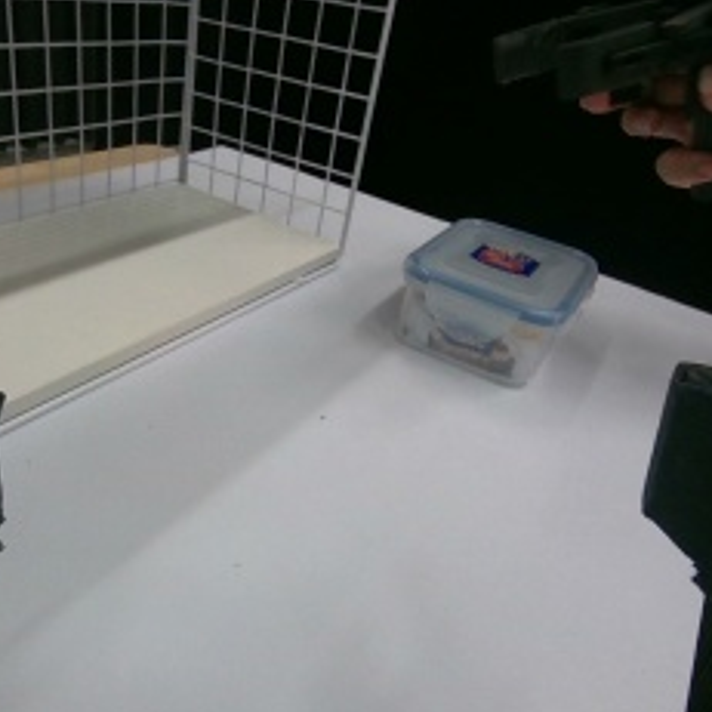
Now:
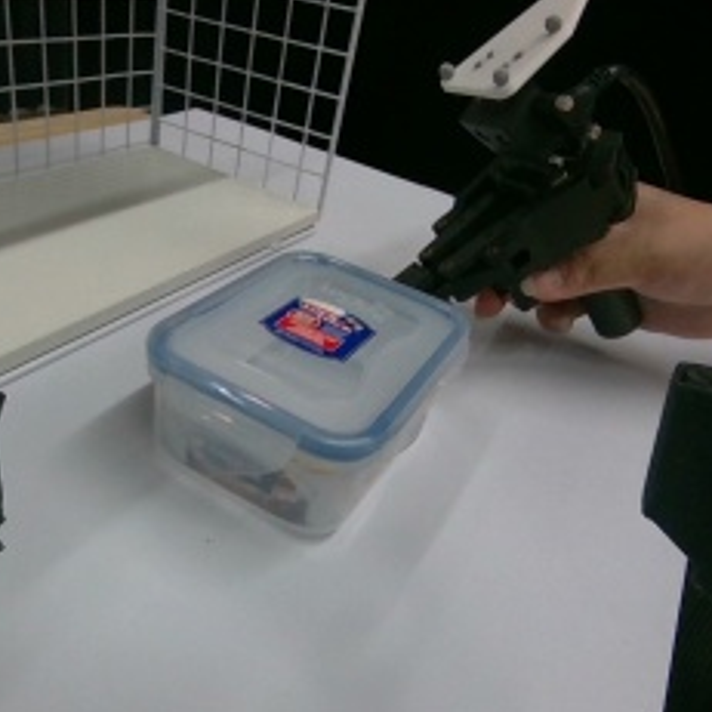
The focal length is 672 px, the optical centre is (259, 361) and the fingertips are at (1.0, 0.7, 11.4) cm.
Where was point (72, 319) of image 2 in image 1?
[100, 353]
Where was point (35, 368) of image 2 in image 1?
[67, 401]
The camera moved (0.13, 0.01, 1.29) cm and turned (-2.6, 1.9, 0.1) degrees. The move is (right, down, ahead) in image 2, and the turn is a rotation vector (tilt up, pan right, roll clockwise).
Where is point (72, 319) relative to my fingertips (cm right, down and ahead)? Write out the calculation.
Match in image 1: (100, 353)
Lens distortion: small
With the camera's turn undone = (100, 353) rotated by (2.6, -1.9, -0.1) degrees = (76, 323)
Parallax in x = 76 - 72 = 4 px, too small to triangulate
Estimated depth: about 30.5 cm
Right of the camera = (x - centre x) * depth / focal length = (72 - 259) * 30.5 / 672 = -8.5 cm
Down from the camera = (y - centre y) * depth / focal length = (319 - 361) * 30.5 / 672 = -1.9 cm
Offset = (right, down, depth) - fingertips = (-8.5, -1.9, 30.5) - (1.0, 0.7, 11.4) = (-9.5, -2.6, 19.1) cm
Would closing now pinch that exact spot? no
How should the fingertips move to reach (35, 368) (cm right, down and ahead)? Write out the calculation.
Match in image 1: (67, 401)
Lens distortion: small
With the camera's turn undone = (67, 401) rotated by (2.6, -1.9, -0.1) degrees = (43, 371)
Parallax in x = 43 - 35 = 8 px, too small to triangulate
Estimated depth: about 29.0 cm
Right of the camera = (x - centre x) * depth / focal length = (35 - 259) * 29.0 / 672 = -9.7 cm
Down from the camera = (y - centre y) * depth / focal length = (368 - 361) * 29.0 / 672 = 0.3 cm
Offset = (right, down, depth) - fingertips = (-9.7, 0.3, 29.0) - (1.0, 0.7, 11.4) = (-10.7, -0.4, 17.6) cm
Would closing now pinch that exact spot? no
